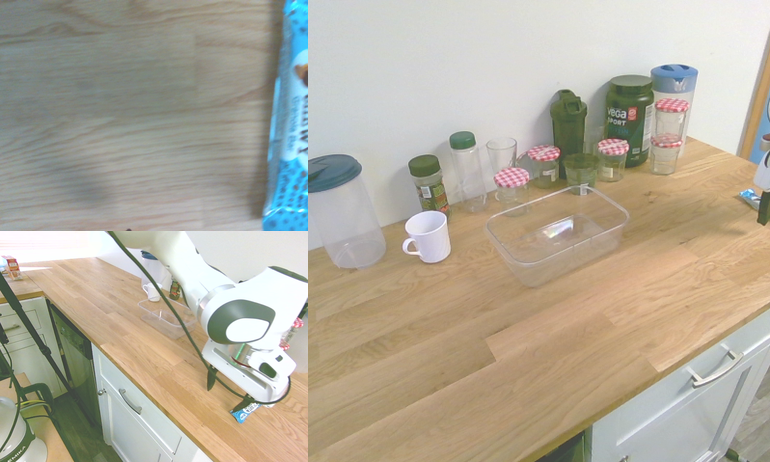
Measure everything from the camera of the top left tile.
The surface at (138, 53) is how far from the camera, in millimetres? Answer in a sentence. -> The estimated depth of the surface at (138, 53) from the camera is 179 mm.
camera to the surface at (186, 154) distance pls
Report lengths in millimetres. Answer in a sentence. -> From the viewpoint of this photo, the surface at (186, 154) is 181 mm away.
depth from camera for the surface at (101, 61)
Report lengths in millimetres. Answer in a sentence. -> Relative to the camera, the surface at (101, 61) sits at a depth of 180 mm.
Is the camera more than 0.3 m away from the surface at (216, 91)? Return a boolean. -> False
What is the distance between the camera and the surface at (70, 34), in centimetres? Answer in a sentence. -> The surface at (70, 34) is at a depth of 18.2 cm.
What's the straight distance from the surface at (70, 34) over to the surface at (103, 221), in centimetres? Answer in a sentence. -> The surface at (103, 221) lies at a distance from the surface at (70, 34) of about 11.8 cm.
